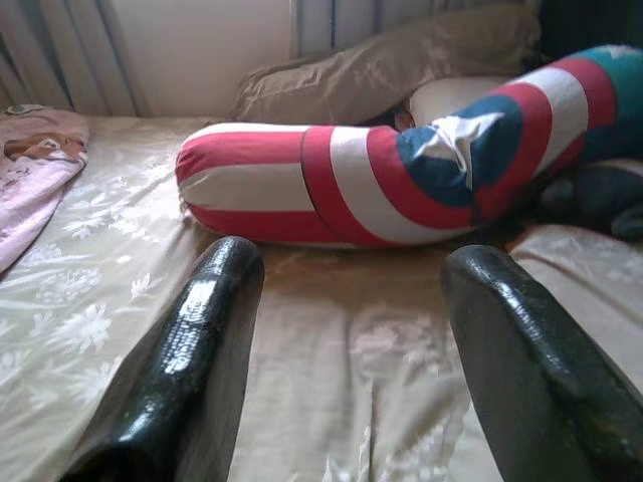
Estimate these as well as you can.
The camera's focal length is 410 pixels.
1. Could you estimate how far point (91,17) is from the camera?
(a) 113.8 cm (b) 236.1 cm
a
2. What's the straight distance from point (91,17) over to point (297,197)?
(a) 98.8 cm (b) 194.2 cm (c) 50.3 cm
a
3. Please tell me the depth of point (484,424) as seen from the camera.
(a) 8.2 cm (b) 4.7 cm
a
